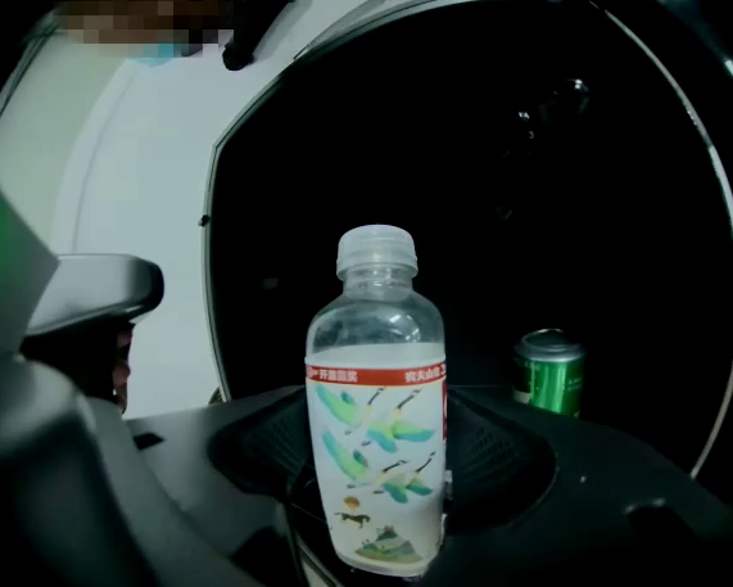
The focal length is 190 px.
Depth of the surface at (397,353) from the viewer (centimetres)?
6.2

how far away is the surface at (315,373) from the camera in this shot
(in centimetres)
7.0

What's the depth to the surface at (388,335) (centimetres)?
6.5

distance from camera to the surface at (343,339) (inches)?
2.7

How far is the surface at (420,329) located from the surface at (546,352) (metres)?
0.123

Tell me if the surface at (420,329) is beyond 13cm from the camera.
no

